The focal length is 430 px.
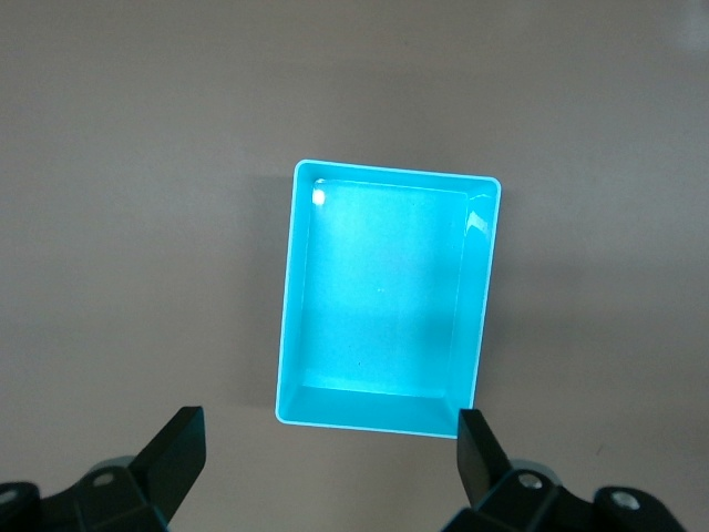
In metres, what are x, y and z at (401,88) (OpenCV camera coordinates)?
(0.059, -0.248, 0.582)

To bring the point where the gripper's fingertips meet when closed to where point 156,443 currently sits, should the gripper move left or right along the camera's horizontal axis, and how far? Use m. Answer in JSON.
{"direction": "left", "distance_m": 0.049}

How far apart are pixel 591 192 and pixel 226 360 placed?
0.572 metres

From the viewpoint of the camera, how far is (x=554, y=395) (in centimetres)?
63.3

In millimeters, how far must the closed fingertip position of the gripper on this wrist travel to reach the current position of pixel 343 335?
456

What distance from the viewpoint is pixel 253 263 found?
60.6cm

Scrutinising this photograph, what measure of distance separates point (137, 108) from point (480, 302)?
1.714ft

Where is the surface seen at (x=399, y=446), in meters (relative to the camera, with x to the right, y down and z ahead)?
(0.062, 0.261, 0.638)

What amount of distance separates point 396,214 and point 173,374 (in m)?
0.395

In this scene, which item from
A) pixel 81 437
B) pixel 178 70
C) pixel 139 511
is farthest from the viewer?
pixel 81 437

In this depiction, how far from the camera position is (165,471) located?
12.3 centimetres

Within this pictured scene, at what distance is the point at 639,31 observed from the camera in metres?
0.577

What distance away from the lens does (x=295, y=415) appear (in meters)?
0.544

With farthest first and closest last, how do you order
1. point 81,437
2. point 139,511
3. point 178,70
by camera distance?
point 81,437, point 178,70, point 139,511

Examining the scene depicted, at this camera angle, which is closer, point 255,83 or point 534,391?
point 255,83

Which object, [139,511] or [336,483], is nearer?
[139,511]

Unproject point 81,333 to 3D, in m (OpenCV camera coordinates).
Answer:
(-0.398, 0.090, 0.613)

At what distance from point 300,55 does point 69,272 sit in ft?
1.452

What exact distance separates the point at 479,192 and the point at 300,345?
12.74 inches

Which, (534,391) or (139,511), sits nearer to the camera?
(139,511)

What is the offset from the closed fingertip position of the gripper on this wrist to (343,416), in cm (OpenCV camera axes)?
(-0.8, 12.5, 38.8)

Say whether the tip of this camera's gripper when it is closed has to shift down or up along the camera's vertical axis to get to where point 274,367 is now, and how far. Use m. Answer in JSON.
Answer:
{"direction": "down", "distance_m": 0.078}

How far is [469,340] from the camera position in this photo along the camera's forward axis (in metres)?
0.552

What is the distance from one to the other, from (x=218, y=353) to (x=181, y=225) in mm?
189

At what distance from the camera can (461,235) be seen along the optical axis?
0.604 meters

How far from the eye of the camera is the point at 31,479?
63.6 cm

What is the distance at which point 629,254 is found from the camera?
61.1 cm
